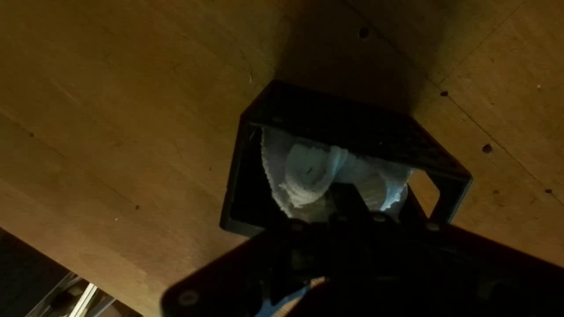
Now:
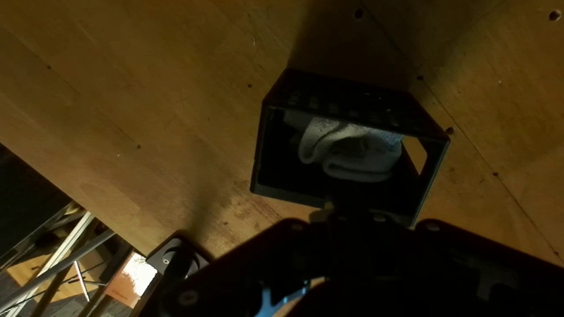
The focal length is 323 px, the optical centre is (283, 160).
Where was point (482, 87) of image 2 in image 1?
[518, 95]
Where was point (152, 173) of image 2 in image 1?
[155, 234]
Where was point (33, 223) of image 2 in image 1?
[43, 290]
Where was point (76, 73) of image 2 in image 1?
[61, 137]
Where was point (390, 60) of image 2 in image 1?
[406, 79]
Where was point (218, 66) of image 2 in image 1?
[214, 110]
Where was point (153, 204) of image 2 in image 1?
[160, 267]
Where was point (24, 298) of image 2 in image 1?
out of view
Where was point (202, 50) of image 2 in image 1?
[194, 95]
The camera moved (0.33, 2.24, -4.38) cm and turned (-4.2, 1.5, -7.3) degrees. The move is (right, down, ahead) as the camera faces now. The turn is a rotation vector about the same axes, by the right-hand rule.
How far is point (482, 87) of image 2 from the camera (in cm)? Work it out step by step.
Match in image 1: (518, 95)
Lens distortion: small
With the camera's turn undone = (518, 95) rotated by (4.2, -1.5, 7.3) degrees = (516, 101)
Shift in x = 516 - 482 = 34 px
Pixels from centre = 516 - 283 = 233 px
Depth = (focal length * move right - pixels from centre * move ahead) / shift = (323 * 0.33 - 233 * (-4.38)) / 34 = (106.59 - (-1020.54)) / 34 = 1127.13 / 34 = 33.2 cm
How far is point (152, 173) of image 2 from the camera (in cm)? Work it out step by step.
Match in image 1: (155, 234)
Lens distortion: small
With the camera's turn undone = (155, 234) rotated by (4.2, -1.5, 7.3) degrees = (140, 193)
Shift in y = 193 - 173 = 20 px
Pixels from centre = 193 - 160 = 33 px
Depth = (focal length * move down - pixels from centre * move ahead) / shift = (323 * 2.24 - 33 * (-4.38)) / 20 = (723.52 - (-144.54)) / 20 = 868.06 / 20 = 43.4 cm
